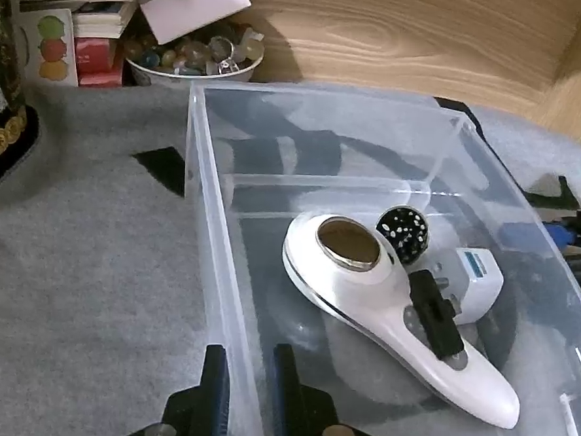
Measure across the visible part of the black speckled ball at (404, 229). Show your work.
Real size ~ 3.0 cm
Edges: (389, 209), (423, 253)
Apparent size = sqrt((423 - 389)**2 + (253 - 209)**2) = 56 px
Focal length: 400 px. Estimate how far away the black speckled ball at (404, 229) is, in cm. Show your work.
Depth = focal length * real size / apparent size = 400 * 3.0 / 56 = 21.4 cm
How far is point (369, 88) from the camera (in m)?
0.360
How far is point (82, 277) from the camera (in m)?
0.187
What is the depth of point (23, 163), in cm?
19.2
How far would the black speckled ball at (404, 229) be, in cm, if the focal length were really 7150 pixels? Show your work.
Depth = focal length * real size / apparent size = 7150 * 3.0 / 56 = 383.0 cm
